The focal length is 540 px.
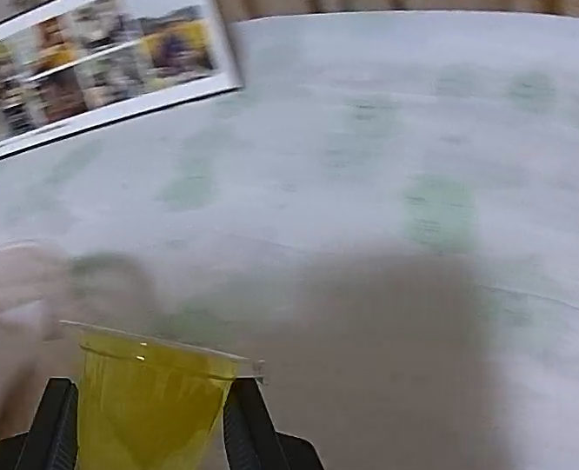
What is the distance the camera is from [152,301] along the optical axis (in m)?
0.30

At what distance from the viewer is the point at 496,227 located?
0.942 ft

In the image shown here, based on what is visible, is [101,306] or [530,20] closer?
[101,306]

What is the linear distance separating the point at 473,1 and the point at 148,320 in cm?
83.5

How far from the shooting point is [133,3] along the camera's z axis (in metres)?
0.46

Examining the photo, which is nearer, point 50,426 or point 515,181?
point 50,426

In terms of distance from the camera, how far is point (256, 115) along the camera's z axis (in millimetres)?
444

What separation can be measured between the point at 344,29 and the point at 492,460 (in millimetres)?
413

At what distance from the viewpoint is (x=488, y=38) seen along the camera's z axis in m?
0.43

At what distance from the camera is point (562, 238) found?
0.884 feet

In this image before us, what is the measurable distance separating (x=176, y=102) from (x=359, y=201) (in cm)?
24.6

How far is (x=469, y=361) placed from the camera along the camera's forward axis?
22.9 centimetres

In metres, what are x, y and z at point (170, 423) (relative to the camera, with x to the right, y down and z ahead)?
(-0.024, 0.040, 0.106)

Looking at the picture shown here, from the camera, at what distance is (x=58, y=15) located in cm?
46.0

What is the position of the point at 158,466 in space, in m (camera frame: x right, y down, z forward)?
(-0.026, 0.050, 0.106)

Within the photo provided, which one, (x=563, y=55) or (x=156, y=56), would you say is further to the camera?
(x=156, y=56)

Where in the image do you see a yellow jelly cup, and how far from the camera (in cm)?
(149, 432), 10.5 cm

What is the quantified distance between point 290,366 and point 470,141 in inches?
8.08
